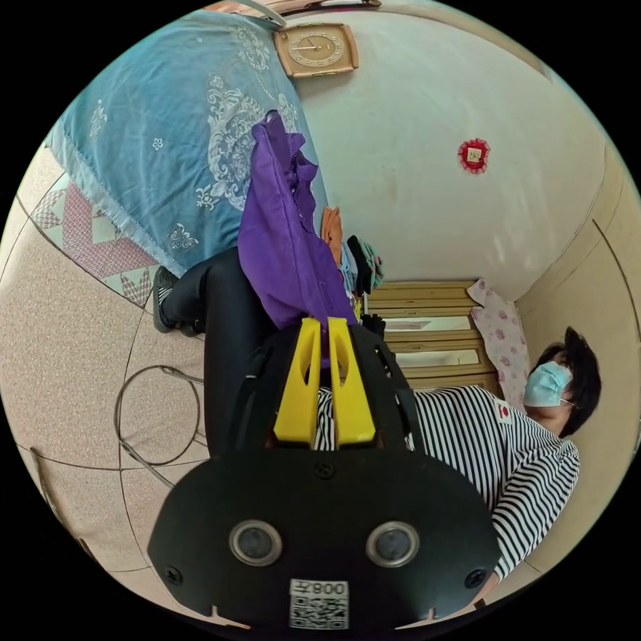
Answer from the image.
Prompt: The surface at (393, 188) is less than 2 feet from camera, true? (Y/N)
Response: N

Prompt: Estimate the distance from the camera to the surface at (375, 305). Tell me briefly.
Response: Looks like 6.7 feet.

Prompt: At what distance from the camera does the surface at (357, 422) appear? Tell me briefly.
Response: 0.2 feet, roughly.

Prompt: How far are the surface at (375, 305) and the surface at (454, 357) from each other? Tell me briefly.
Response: Approximately 3.3 feet.

